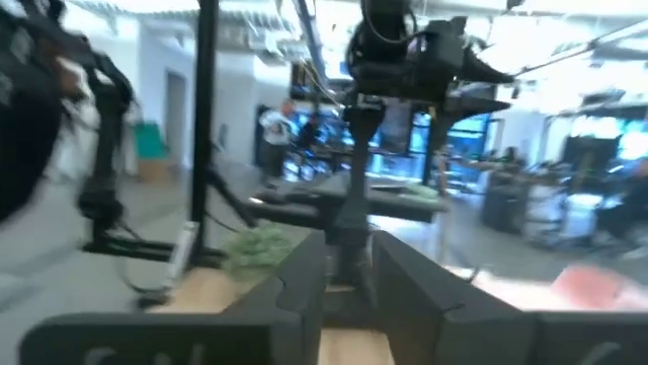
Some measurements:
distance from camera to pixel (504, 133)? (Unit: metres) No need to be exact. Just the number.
4.6
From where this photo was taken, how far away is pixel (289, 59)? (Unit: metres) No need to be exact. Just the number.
5.1
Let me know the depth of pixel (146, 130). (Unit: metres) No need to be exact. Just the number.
4.5
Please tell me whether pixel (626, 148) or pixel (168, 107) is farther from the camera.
pixel (168, 107)
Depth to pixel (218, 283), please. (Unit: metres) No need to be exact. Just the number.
0.7
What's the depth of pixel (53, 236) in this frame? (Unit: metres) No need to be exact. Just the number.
2.9
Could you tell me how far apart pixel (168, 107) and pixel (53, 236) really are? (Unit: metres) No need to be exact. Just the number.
2.6
